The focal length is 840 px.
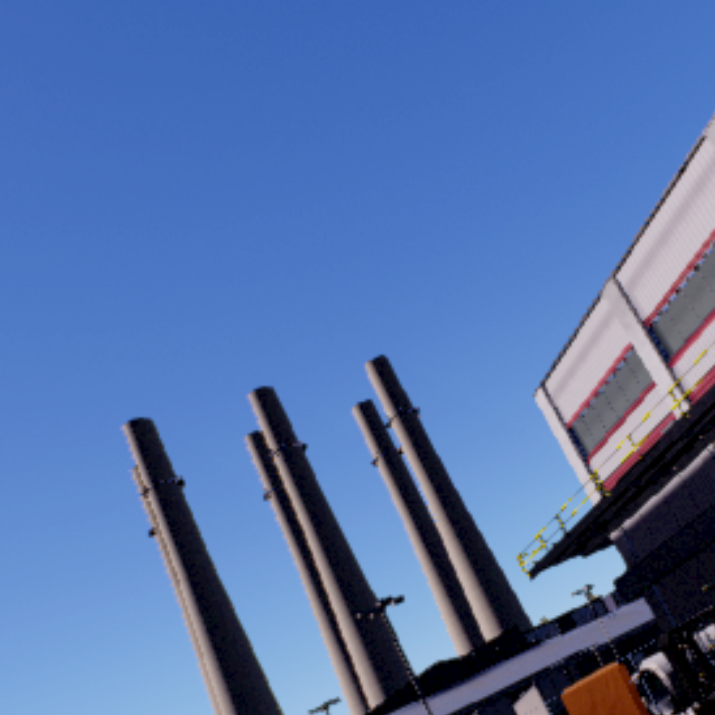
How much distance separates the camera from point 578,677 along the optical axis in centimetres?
7244

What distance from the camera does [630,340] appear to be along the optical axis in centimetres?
3093

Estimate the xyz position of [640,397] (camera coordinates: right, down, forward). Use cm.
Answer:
(1119, 161, 3137)

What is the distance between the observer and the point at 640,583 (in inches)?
1248

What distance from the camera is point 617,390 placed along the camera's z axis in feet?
108

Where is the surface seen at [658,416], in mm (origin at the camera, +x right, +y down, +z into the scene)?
(11659, 2264, 30532)

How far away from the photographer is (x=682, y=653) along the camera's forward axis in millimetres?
11487

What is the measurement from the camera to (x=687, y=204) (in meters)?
27.0

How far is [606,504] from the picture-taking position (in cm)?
2948

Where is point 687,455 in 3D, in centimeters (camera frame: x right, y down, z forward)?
(1228, 361, 2905)

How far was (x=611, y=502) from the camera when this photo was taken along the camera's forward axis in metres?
29.2

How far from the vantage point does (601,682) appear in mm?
22387
